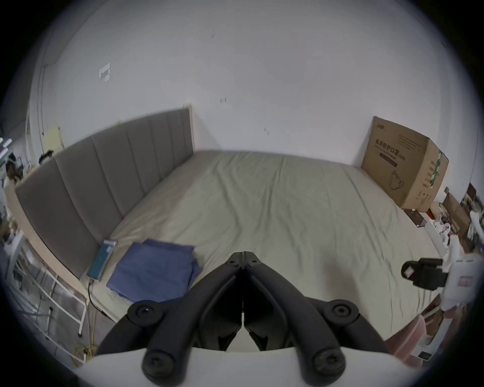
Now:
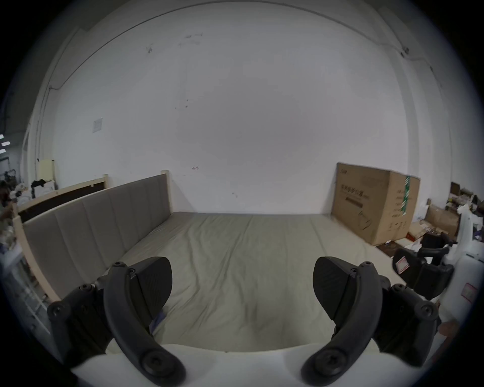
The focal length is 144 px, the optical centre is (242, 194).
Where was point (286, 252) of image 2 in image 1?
[327, 195]
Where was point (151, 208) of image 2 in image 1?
[173, 144]
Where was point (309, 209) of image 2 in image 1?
[341, 158]
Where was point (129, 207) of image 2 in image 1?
[149, 142]
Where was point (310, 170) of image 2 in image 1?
[347, 117]
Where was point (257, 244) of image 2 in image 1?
[296, 184]
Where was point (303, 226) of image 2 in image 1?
[338, 173]
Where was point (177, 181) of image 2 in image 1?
[201, 116]
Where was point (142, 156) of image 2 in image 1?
[160, 93]
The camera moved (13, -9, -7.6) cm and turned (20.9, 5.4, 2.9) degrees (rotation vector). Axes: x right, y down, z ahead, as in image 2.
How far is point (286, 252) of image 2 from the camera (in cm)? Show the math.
Same point in image 1: (327, 195)
Lens distortion: too large to triangulate
Depth by eye ≈ 68.5 cm
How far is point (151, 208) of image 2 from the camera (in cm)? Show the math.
Same point in image 1: (173, 144)
Lens distortion: too large to triangulate
Depth by eye ≈ 87.7 cm
